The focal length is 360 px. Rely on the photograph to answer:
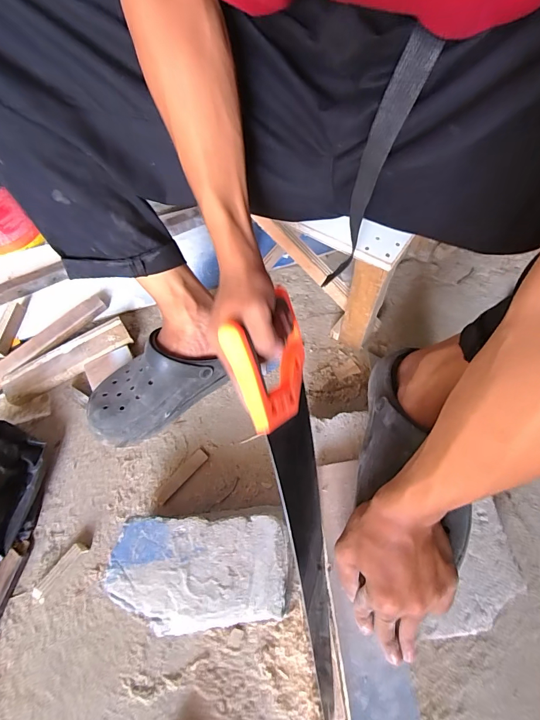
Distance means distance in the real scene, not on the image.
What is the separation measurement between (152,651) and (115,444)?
0.256 meters

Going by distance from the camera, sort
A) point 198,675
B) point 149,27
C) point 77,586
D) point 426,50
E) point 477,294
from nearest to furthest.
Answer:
point 426,50 < point 149,27 < point 198,675 < point 77,586 < point 477,294

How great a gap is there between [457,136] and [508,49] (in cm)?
5.0

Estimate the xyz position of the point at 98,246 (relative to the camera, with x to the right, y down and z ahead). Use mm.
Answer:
(-224, -149, 469)

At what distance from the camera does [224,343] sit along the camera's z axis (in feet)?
1.052

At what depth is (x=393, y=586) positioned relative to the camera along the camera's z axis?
0.298 meters

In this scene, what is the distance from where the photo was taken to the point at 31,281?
2.225ft

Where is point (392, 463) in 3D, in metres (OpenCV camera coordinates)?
(0.123, 0.105, 0.363)

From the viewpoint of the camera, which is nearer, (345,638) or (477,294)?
(345,638)

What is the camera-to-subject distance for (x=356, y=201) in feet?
1.151

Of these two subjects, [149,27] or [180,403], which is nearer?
[149,27]

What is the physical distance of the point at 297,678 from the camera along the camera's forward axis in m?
0.408

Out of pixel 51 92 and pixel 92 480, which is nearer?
pixel 51 92

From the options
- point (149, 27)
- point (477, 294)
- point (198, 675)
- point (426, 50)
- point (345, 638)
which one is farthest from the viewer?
point (477, 294)

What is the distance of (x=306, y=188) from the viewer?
392mm

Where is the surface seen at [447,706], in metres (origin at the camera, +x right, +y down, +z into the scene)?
(0.193, 0.376, 0.390)

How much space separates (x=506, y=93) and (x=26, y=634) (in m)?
0.706

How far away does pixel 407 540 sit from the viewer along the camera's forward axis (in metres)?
0.308

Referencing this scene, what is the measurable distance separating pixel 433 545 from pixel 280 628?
0.237m

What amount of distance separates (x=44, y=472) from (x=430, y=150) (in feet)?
2.003

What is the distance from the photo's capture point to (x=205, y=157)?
31.8 cm

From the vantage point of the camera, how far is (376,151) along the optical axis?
1.004 feet

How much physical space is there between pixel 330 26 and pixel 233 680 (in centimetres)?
63.8
